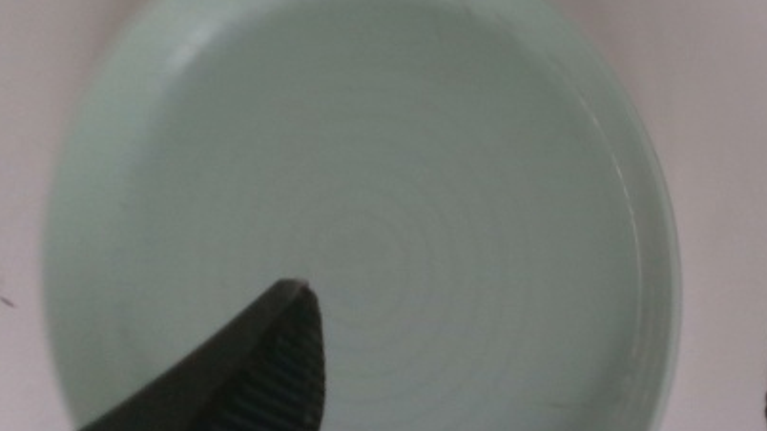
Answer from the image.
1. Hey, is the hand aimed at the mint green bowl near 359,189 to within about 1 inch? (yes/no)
No
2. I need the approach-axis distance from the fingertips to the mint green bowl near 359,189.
That'd be 12.9 centimetres.
